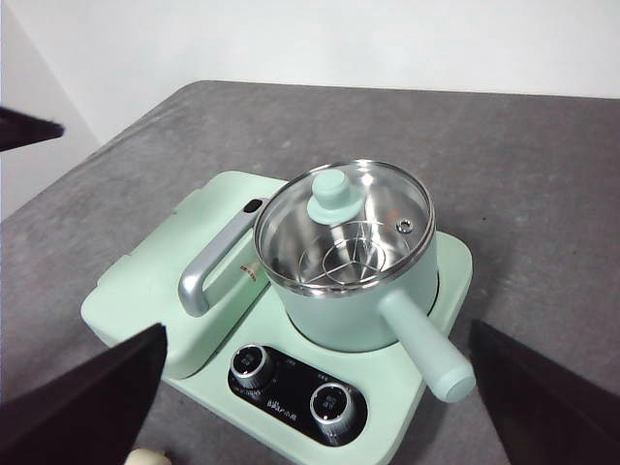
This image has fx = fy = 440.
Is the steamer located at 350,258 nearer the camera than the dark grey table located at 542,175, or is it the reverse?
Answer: the steamer
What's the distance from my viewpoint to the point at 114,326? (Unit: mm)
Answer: 428mm
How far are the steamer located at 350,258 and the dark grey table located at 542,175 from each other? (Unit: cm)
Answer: 32.2cm
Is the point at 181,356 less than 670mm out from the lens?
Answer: yes
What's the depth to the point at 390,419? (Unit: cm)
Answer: 33.6cm
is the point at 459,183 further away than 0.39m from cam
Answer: yes
